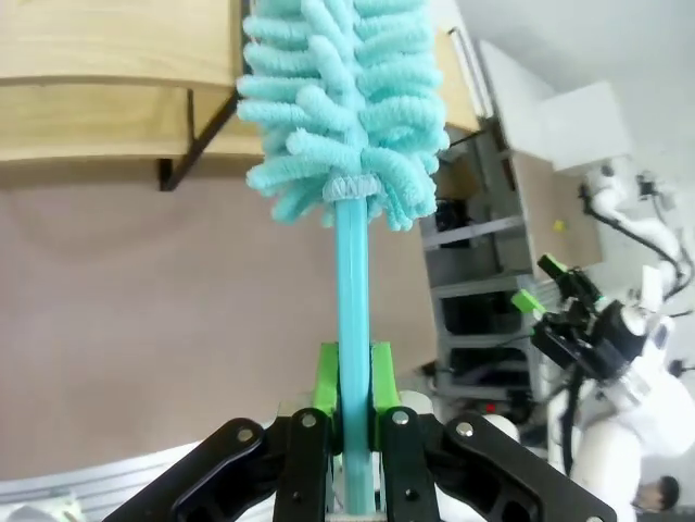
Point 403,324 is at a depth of 89.9 cm.
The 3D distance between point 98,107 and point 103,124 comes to 2.7 cm.
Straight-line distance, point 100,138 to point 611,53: 306.6 cm.
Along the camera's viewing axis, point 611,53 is 206.5 cm out.
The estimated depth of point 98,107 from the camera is 40.5 cm.
